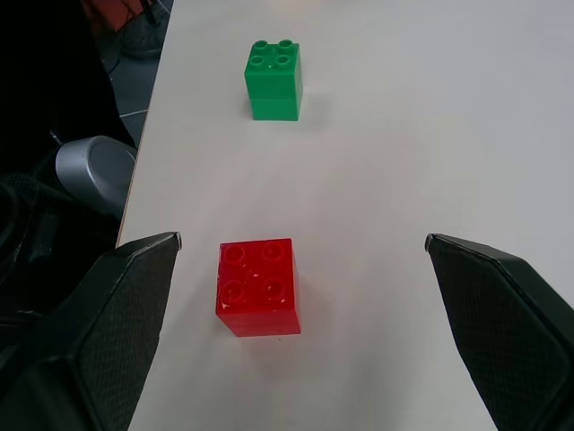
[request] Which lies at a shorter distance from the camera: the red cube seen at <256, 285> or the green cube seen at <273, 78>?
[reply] red cube
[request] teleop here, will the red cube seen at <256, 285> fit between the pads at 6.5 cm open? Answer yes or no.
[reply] Yes.
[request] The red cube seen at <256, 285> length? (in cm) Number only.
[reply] 4.2
